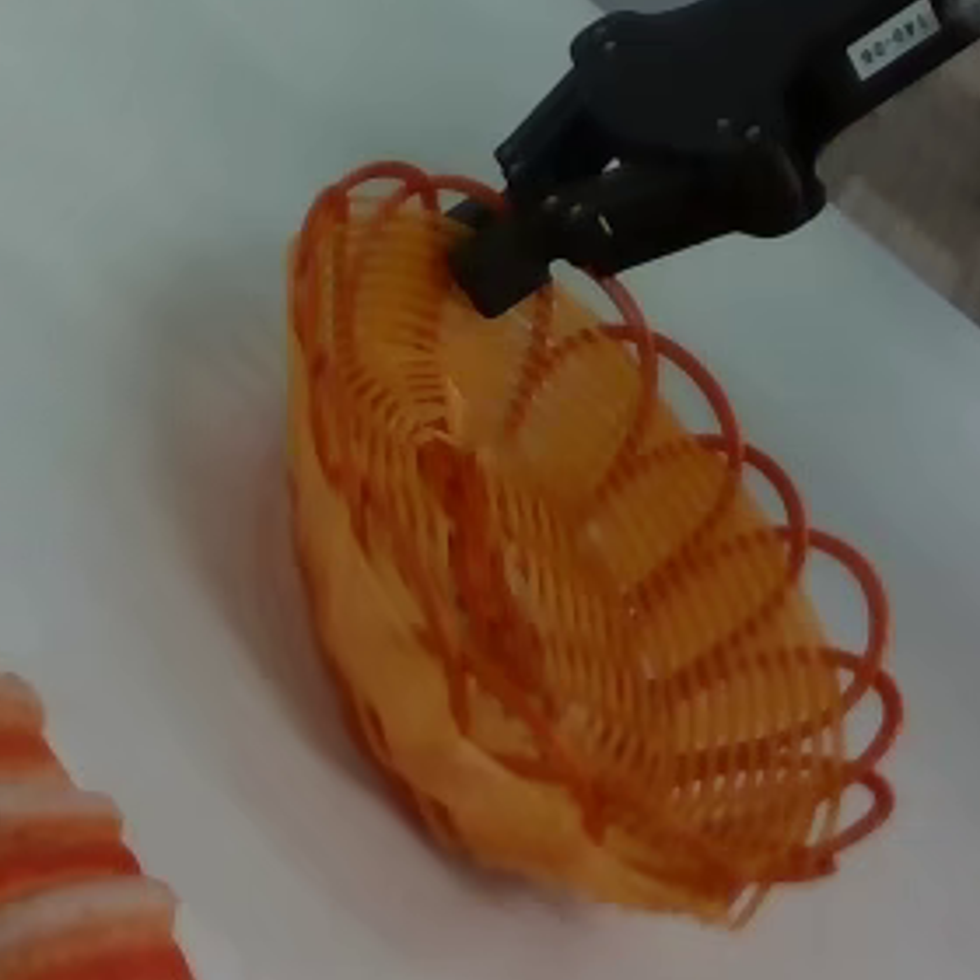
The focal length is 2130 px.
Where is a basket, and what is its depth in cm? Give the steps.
Pixel: (586, 663)
Edge pixels: (292, 275), (802, 879)
Size in the image = √((802 − 292)² + (879 − 275)²) = 791 px
Physical size ≈ 14.6 cm
Depth = focal length × physical size ÷ size in the image = 2130 × 14.6 ÷ 791 = 39.3 cm
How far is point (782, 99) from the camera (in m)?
0.421
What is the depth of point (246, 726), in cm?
37.8
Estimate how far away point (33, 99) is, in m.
0.496
